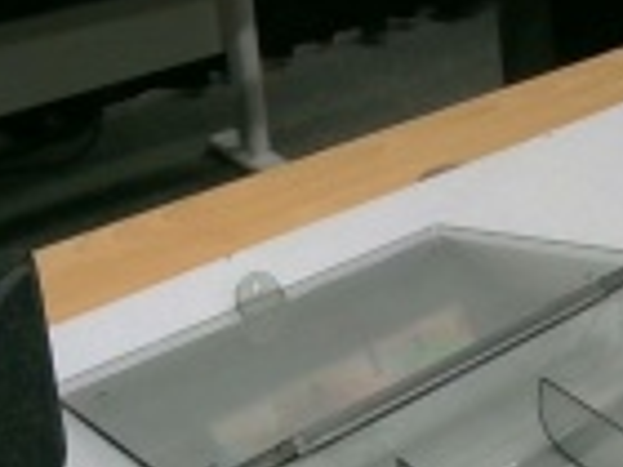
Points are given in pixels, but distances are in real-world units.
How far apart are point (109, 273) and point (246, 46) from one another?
155.3cm

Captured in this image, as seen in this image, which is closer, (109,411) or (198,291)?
(109,411)

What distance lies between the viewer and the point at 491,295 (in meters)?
0.380

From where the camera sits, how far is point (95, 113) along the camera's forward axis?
2340 mm

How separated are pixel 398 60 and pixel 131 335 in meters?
2.359

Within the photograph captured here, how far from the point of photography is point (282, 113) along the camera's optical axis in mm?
2388

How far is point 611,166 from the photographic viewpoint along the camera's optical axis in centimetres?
48.7

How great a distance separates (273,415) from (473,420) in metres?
0.075

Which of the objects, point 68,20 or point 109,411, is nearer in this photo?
point 109,411

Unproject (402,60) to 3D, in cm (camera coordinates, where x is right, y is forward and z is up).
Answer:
(25.5, 267.2, 46.6)

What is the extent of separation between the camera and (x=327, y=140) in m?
2.223

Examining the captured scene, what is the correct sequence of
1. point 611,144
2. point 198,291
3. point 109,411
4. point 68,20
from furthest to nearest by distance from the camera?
point 68,20 > point 611,144 > point 198,291 > point 109,411

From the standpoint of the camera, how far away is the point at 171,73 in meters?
2.491

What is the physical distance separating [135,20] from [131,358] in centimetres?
162.0

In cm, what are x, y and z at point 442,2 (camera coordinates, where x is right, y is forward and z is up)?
(39.4, 289.9, 67.6)

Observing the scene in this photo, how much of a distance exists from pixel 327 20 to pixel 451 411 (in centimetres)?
248.6

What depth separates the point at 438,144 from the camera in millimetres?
562

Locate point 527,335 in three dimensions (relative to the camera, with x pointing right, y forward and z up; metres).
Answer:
(0.067, 0.295, -0.032)

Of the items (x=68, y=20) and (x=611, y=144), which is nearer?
(x=611, y=144)

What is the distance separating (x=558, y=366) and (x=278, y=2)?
2366 mm

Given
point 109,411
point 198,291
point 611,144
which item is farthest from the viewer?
point 611,144

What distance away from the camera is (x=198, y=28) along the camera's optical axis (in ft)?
6.560

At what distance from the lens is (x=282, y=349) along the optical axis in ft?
1.203
